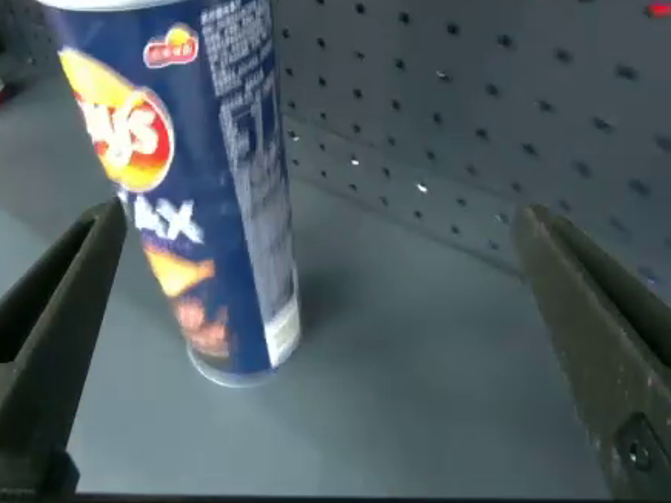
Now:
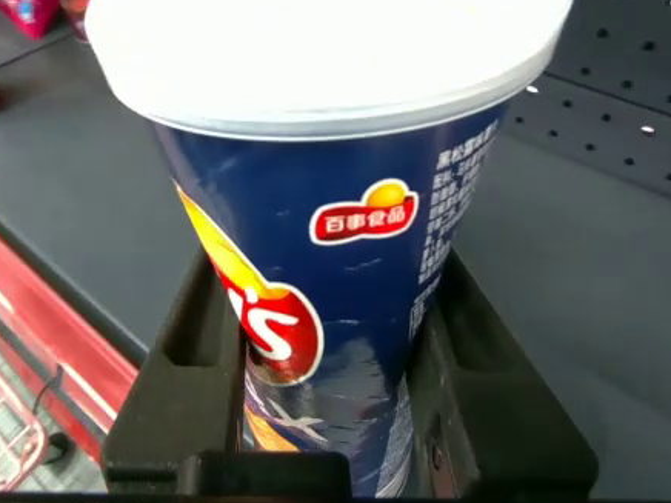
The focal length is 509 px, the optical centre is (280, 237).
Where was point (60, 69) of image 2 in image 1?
out of view
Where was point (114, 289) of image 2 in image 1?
out of view
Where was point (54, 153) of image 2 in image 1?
out of view
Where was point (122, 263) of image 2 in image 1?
out of view
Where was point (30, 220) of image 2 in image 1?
out of view
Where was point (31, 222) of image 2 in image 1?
out of view
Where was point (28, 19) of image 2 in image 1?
out of view
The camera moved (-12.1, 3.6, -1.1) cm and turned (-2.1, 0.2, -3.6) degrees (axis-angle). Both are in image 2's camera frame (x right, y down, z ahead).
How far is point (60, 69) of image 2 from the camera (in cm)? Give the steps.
In image 1: out of view, so can't triangulate
Estimated depth ~ 44.8 cm
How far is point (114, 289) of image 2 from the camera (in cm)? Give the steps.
In image 1: out of view, so can't triangulate
Estimated depth ~ 28.8 cm
